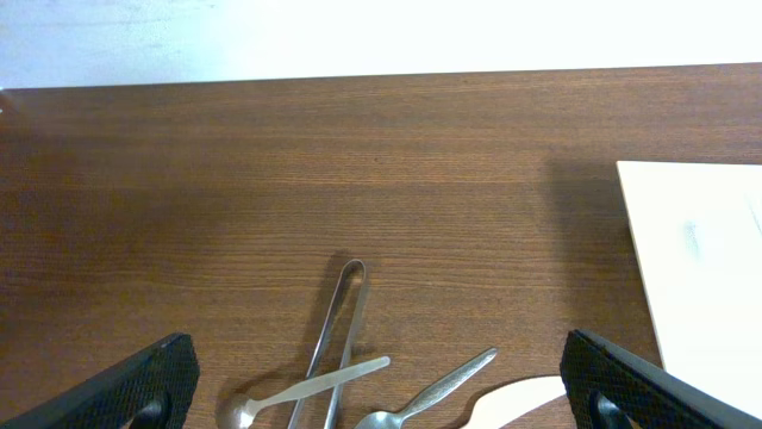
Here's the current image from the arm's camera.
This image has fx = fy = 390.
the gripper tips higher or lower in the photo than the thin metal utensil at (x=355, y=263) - Lower
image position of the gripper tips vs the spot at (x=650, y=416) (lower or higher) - Higher
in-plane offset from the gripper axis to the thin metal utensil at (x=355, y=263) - Left by 1 inch and down by 5 inches
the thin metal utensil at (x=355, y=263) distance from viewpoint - 13 inches
